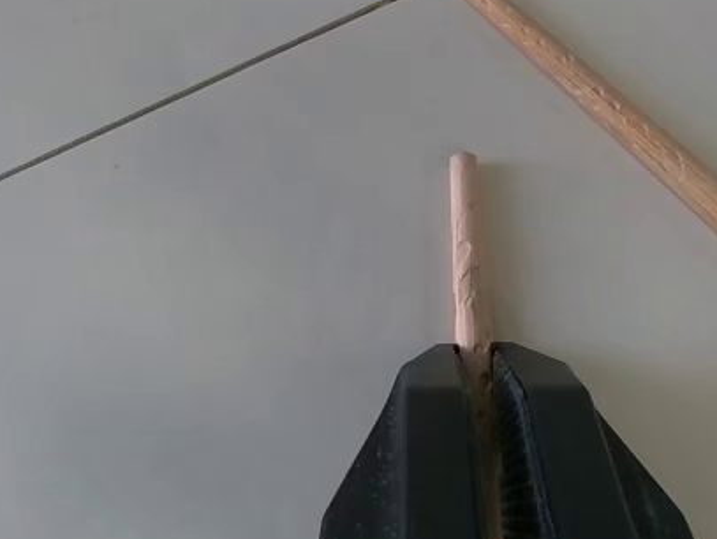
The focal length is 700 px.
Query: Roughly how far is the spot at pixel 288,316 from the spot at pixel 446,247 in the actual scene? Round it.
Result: about 1 inch
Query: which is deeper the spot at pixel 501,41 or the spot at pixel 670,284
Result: the spot at pixel 501,41
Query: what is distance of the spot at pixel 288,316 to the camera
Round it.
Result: about 4 inches
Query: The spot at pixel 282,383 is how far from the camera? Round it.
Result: about 4 inches
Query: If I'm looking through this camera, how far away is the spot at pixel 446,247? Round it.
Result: about 4 inches
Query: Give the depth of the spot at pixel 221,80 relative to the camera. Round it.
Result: about 5 inches
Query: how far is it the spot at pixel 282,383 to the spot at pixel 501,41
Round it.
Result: about 3 inches
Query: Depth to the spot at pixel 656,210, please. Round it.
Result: about 4 inches
